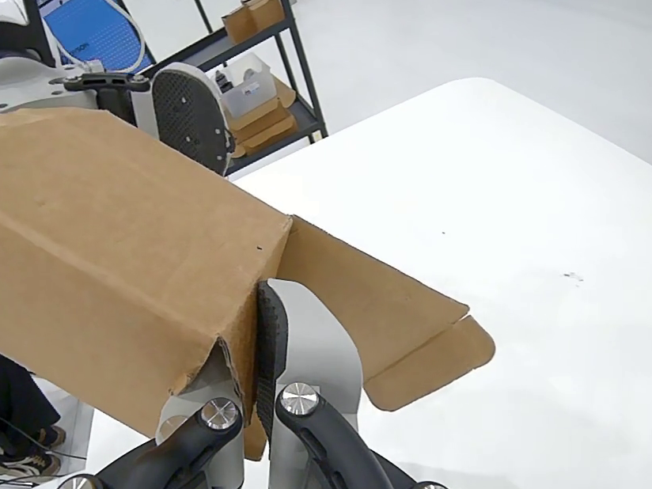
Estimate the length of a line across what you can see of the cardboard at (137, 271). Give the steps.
True size ≈ 8.0 cm
Edges: (72, 393), (195, 164)
Apparent size = √((195 - 72)² + (393 - 164)²) = 260 px
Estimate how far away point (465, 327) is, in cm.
13.9
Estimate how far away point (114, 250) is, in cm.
8.5
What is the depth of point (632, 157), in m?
0.336
